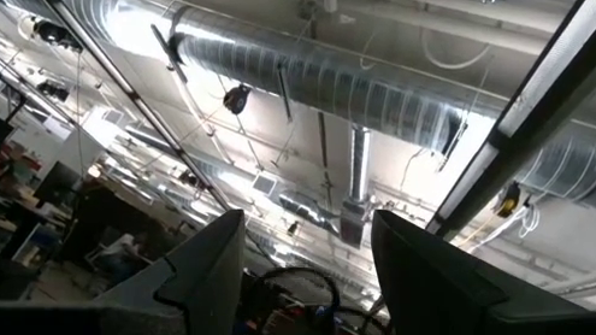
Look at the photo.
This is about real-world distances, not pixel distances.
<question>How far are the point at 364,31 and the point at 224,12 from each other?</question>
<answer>I get 4.0 feet.</answer>
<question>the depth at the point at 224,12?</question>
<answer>About 10.2 feet.</answer>
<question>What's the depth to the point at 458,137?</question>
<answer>The point at 458,137 sits about 8.4 feet away.</answer>
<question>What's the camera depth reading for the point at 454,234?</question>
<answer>Roughly 9.3 feet from the viewpoint.</answer>
